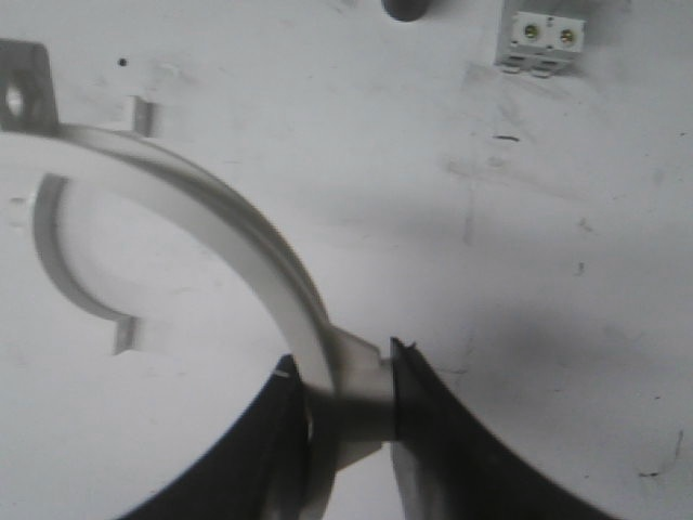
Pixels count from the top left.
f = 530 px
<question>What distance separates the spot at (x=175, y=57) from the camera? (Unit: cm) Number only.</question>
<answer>33</answer>
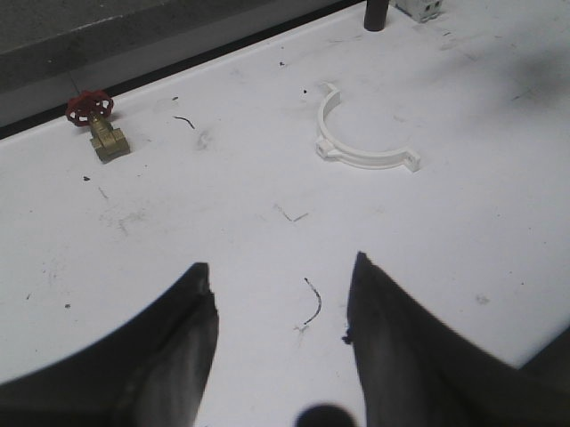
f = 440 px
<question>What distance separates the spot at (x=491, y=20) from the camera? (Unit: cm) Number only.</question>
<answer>63</answer>
